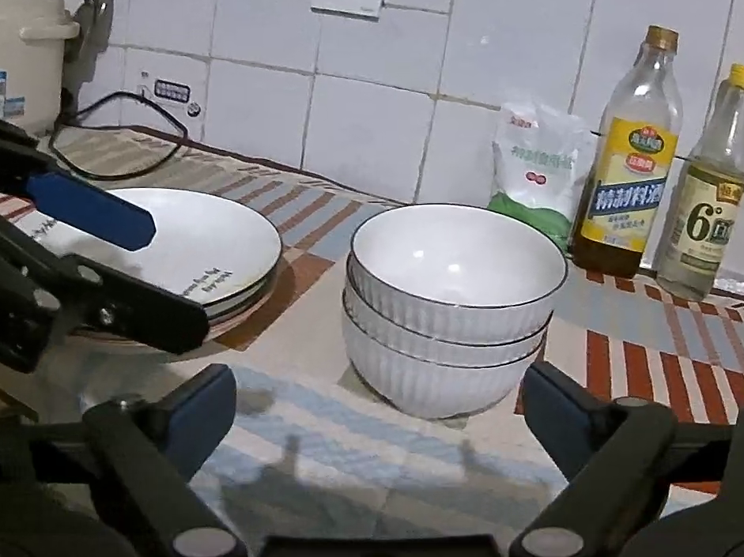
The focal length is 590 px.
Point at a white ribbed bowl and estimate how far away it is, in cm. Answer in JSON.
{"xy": [432, 390], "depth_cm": 29.9}
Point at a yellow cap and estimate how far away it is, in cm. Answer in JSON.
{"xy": [743, 77], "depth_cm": 49.2}
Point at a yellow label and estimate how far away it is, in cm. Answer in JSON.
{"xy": [633, 166], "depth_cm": 54.5}
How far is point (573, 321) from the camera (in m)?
0.48
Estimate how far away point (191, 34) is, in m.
0.72
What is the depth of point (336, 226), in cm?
58.5
